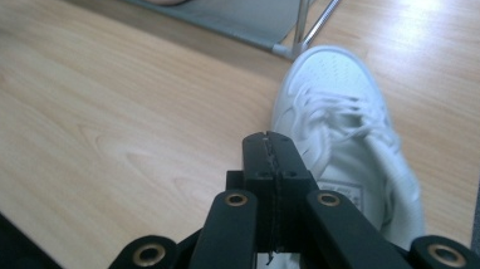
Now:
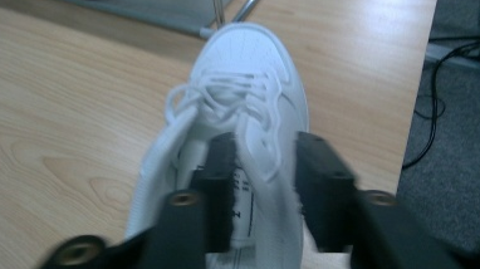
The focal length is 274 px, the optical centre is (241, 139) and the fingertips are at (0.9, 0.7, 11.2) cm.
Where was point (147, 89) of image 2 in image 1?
[224, 98]
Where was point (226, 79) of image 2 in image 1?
[335, 100]
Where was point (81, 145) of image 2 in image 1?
[162, 145]
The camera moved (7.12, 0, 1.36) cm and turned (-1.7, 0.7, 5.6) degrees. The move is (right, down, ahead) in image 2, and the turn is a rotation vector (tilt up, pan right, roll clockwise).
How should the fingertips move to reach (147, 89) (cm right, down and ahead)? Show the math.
Same point in image 1: (224, 98)
Lens distortion: small
Without the rotation = (224, 98) rotated by (1.7, -0.7, -5.6) degrees = (216, 92)
Disparity in x = 216 - 147 = 69 px
Pixels from centre = 216 - 241 = -25 px
Depth = (focal length * move right - pixels from centre * move ahead) / disparity = (274 * 7.12 - (-25) * 1.36) / 69 = (1950.88 - (-34)) / 69 = 1984.88 / 69 = 28.8 cm
Right of the camera = (x - centre x) * depth / focal length = (147 - 241) * 28.8 / 274 = -9.9 cm
Down from the camera = (y - centre y) * depth / focal length = (89 - 139) * 28.8 / 274 = -5.3 cm
From the fingertips = (right, down, depth) - fingertips = (-9.9, -5.3, 28.8) - (0.9, 0.7, 11.2) = (-10.8, -6.0, 17.6) cm
If I closed now, would that point be between the fingertips? no
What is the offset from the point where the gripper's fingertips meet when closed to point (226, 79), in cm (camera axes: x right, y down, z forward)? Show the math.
Same point in image 1: (335, 100)
Lens distortion: small
Without the rotation = (335, 100) rotated by (1.7, -0.7, -5.6) degrees = (327, 83)
Disparity in x = 327 - 226 = 101 px
Pixels from centre = 327 - 241 = 86 px
Depth = (focal length * move right - pixels from centre * move ahead) / disparity = (274 * 7.12 - 86 * 1.36) / 101 = (1950.88 - 116.96) / 101 = 1833.92 / 101 = 18.2 cm
Right of the camera = (x - centre x) * depth / focal length = (226 - 241) * 18.2 / 274 = -1.0 cm
Down from the camera = (y - centre y) * depth / focal length = (79 - 139) * 18.2 / 274 = -4.0 cm
From the fingertips = (right, down, depth) - fingertips = (-1.0, -4.0, 18.2) - (0.9, 0.7, 11.2) = (-1.9, -4.7, 7.0) cm
If I closed now, would that point be between the fingertips? no
